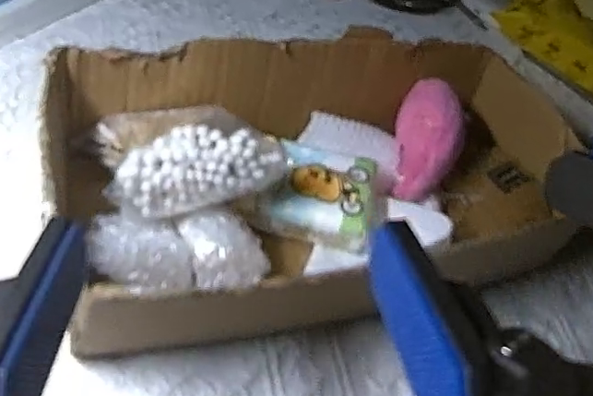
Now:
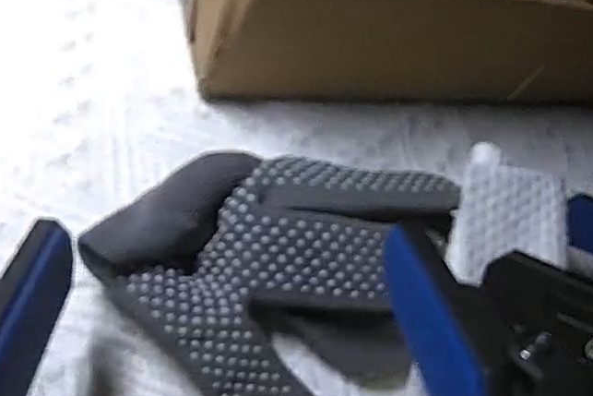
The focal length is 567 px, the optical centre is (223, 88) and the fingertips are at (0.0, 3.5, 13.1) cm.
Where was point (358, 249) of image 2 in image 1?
out of view
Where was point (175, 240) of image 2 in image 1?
out of view
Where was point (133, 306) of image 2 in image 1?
out of view
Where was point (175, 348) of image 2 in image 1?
out of view
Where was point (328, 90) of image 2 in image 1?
[197, 339]
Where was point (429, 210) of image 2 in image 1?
out of view
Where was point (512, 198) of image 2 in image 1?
out of view
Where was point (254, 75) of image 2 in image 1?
[116, 344]
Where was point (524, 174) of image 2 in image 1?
out of view
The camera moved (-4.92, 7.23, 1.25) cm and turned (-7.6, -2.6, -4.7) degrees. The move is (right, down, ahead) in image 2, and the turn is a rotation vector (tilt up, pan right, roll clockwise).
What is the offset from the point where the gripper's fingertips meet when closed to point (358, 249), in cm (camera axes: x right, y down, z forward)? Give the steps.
In image 1: out of view, so can't triangulate
Estimated depth ≈ 14.5 cm
Right of the camera ≈ 3.6 cm
Down from the camera ≈ 4.3 cm
Offset = (right, down, depth) - fingertips = (3.6, 4.3, 14.5) - (0.0, 3.5, 13.1) = (3.6, 0.8, 1.4) cm
Would closing now pinch that exact spot? maybe
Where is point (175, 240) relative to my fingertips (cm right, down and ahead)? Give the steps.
In image 1: out of view, so can't triangulate
Estimated depth ≈ 14.0 cm
Right of the camera = (x - centre x) * depth / focal length = (175 - 223) * 14.0 / 567 = -1.2 cm
Down from the camera = (y - centre y) * depth / focal length = (240 - 88) * 14.0 / 567 = 3.8 cm
Offset = (right, down, depth) - fingertips = (-1.2, 3.8, 14.0) - (0.0, 3.5, 13.1) = (-1.2, 0.3, 0.9) cm
Would closing now pinch that exact spot? maybe
